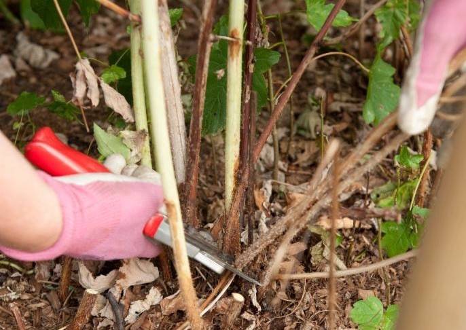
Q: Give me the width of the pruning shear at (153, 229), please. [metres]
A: 0.057 m
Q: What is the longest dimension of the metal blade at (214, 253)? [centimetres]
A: 7.8 cm
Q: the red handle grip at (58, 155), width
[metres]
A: 0.026 m
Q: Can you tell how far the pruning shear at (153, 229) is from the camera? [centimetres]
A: 72.5 cm
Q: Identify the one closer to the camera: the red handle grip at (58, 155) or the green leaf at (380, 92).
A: The red handle grip
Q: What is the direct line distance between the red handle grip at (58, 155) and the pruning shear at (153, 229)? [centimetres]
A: 9.4 cm
